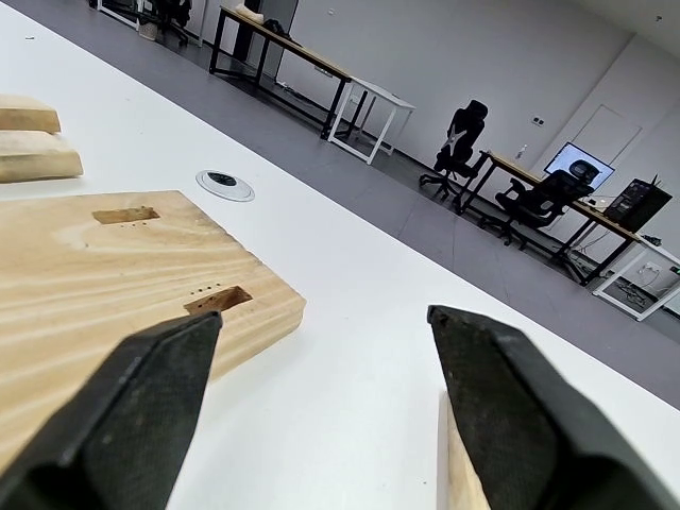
Depth of the spot at [100, 289] from the viewer (cm)? Roughly 14.9 cm from the viewpoint.
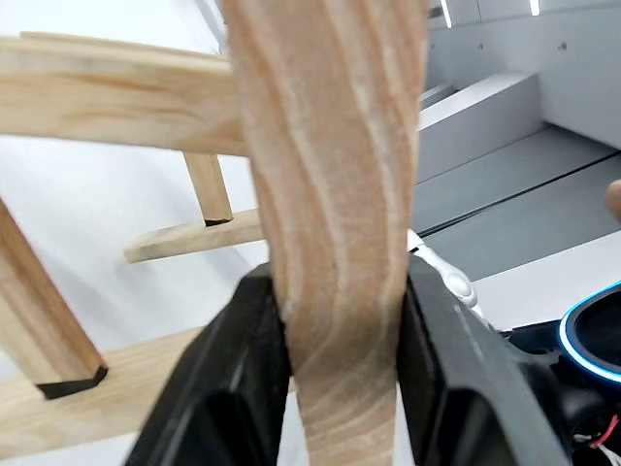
Depth of the spot at [151, 374] from the viewer (cm)? Roughly 11.1 cm from the viewpoint.
